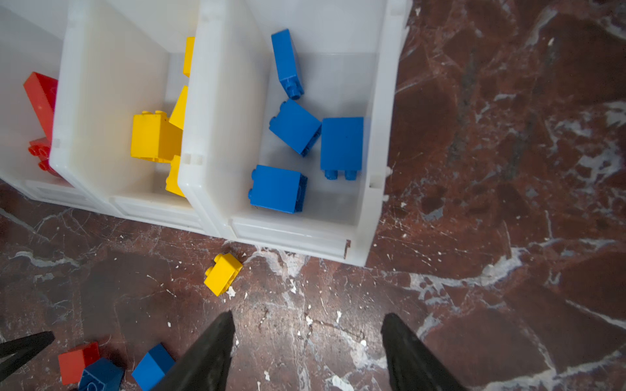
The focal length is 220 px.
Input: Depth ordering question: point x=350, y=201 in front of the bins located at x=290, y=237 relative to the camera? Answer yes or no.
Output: No
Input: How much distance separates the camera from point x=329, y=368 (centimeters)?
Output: 20.0cm
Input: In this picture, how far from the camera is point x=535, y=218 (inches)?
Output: 6.7in
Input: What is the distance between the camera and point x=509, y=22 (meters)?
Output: 0.177m
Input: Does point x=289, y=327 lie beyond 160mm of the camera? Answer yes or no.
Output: Yes
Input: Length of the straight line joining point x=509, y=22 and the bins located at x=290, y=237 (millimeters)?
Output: 238mm
